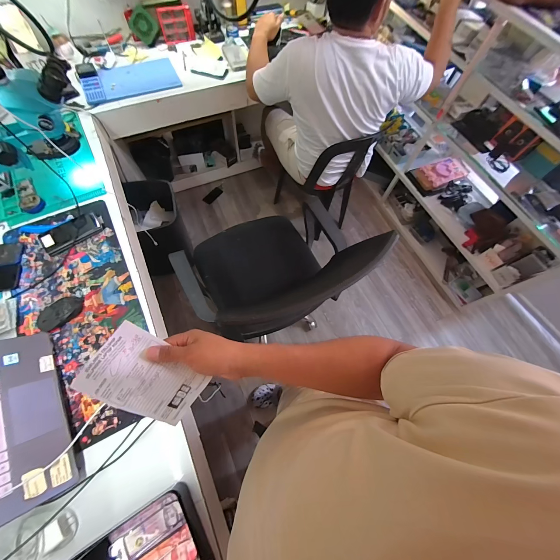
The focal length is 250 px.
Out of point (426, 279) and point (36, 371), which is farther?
point (426, 279)

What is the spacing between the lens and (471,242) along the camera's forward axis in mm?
1335

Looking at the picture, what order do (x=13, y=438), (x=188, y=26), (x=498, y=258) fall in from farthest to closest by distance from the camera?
(x=498, y=258) → (x=188, y=26) → (x=13, y=438)

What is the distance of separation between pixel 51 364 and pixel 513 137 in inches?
75.73

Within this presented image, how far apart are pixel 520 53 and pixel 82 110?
1.810 metres

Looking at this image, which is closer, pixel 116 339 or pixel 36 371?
pixel 116 339

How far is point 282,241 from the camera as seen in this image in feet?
3.513

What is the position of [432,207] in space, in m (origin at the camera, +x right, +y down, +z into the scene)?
(0.898, -0.425, 1.455)

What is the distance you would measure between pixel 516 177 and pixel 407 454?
1815 mm

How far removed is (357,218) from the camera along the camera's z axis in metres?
1.836

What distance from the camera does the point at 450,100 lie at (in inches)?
46.13

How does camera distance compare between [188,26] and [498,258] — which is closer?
[188,26]

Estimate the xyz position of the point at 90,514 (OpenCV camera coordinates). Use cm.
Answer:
(-38.3, 47.4, 50.0)

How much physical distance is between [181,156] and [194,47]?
64.7 centimetres

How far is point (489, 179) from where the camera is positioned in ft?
3.956

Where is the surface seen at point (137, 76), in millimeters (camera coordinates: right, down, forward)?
(-593, -847, 1030)

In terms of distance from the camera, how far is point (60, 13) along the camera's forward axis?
1.080 metres

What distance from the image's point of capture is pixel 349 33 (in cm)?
76.4

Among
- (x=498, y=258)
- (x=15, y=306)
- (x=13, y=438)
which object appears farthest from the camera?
(x=498, y=258)

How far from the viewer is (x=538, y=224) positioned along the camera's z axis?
1.114 m

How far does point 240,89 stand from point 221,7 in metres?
0.421

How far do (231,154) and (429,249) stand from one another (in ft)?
4.959

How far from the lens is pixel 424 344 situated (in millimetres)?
1437
